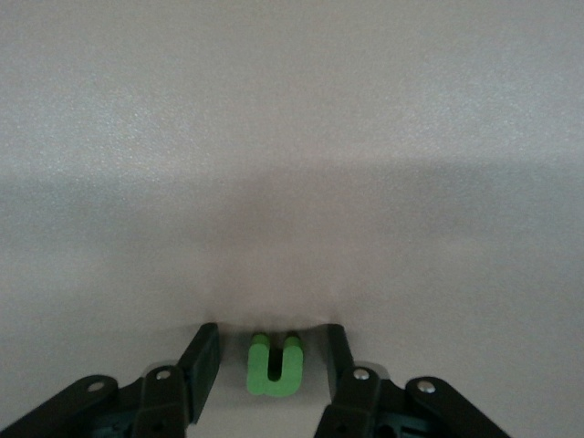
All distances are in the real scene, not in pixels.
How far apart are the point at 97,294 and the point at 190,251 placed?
0.150ft

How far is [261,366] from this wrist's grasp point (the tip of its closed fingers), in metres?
0.017

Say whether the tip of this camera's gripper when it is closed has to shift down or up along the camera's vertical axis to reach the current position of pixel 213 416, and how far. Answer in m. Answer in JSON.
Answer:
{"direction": "down", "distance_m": 0.026}

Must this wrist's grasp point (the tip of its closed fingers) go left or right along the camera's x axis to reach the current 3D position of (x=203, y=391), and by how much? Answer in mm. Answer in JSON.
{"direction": "left", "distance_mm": 24}

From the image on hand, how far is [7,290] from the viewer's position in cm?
15.2

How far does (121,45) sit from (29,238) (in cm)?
8.9

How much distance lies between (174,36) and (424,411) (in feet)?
0.511

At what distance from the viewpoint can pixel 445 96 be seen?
0.140m

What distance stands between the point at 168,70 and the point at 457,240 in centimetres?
13.6

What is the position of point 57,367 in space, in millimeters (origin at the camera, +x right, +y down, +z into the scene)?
(-107, 65, 157)

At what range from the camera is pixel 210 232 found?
0.485 ft

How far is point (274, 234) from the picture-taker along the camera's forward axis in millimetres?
148

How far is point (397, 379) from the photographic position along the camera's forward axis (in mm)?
157

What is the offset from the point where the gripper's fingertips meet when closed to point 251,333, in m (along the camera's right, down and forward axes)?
(-0.009, -0.014, -0.010)

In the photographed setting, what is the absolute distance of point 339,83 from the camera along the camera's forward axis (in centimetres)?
13.9

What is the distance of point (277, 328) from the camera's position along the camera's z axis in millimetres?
154

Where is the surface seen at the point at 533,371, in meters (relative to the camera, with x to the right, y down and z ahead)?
(0.106, 0.066, 0.156)

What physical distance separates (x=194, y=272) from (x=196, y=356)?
0.117ft

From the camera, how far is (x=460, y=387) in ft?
0.517

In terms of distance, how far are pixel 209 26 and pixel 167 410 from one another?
13.3 cm

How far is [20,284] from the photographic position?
0.152 meters

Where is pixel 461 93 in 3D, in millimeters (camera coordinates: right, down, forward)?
(66, -51, 139)
